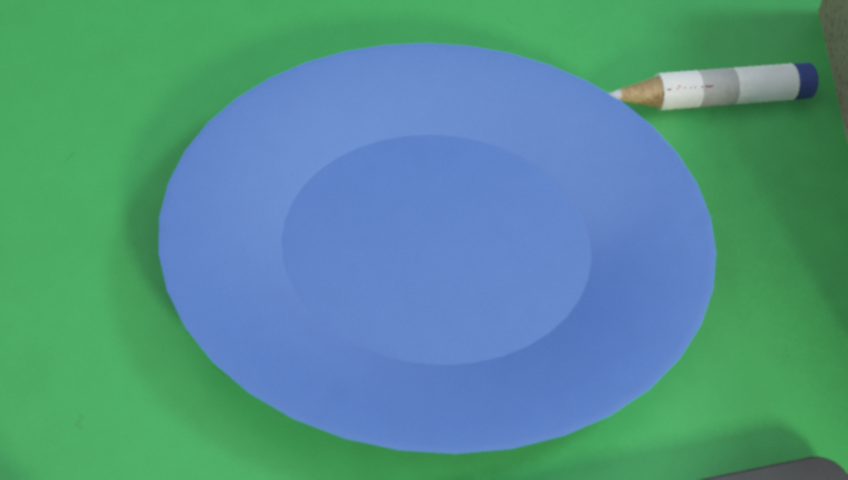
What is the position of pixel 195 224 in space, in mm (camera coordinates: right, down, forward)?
(-88, -6, 472)

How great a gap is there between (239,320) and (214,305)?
1.1 centimetres

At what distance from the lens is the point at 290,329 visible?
447 millimetres

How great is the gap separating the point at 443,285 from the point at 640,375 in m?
0.085

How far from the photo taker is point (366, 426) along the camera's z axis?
41.1 centimetres

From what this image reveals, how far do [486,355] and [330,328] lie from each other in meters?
0.059

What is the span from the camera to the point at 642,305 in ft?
1.504

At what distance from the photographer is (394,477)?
417 millimetres

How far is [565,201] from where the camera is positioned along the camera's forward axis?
0.505 metres

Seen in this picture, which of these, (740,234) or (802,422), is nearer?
(802,422)

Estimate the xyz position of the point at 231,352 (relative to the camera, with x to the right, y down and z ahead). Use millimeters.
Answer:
(-68, 40, 430)

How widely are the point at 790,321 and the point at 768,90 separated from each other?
12.5 centimetres

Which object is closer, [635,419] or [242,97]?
[635,419]

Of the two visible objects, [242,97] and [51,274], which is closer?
[51,274]

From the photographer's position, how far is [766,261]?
493 mm

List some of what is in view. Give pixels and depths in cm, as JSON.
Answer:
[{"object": "plate", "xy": [437, 248], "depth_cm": 48.4}]

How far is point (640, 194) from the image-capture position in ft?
1.634

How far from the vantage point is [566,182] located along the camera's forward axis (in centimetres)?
51.1
